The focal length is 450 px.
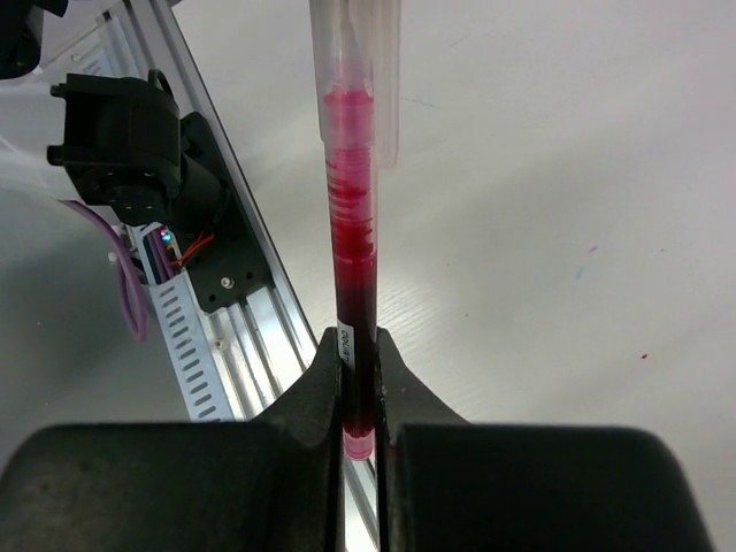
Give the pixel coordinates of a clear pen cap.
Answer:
(359, 70)

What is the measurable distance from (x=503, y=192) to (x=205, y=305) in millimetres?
268

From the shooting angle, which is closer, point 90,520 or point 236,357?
point 90,520

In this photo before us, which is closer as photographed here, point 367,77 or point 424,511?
point 424,511

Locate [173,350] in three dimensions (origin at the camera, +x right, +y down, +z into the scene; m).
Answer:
(-0.174, 0.066, 0.403)

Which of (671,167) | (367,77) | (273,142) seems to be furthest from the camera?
(273,142)

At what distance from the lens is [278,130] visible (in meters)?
0.423

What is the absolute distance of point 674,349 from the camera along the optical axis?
0.297 meters

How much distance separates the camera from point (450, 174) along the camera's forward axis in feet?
1.201

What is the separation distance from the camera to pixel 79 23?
0.528 meters

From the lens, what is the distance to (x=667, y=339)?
29.9cm

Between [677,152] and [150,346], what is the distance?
18.17 inches

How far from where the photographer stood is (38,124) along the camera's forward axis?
272 mm

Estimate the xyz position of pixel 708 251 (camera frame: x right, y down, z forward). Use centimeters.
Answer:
(23.3, -1.8, 30.3)

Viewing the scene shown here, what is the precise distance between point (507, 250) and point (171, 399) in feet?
1.027

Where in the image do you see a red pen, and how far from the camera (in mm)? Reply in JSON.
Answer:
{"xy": [347, 207], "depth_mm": 89}

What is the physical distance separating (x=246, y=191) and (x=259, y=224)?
37mm

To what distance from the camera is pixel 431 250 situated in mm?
357

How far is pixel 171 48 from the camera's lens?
0.484 metres
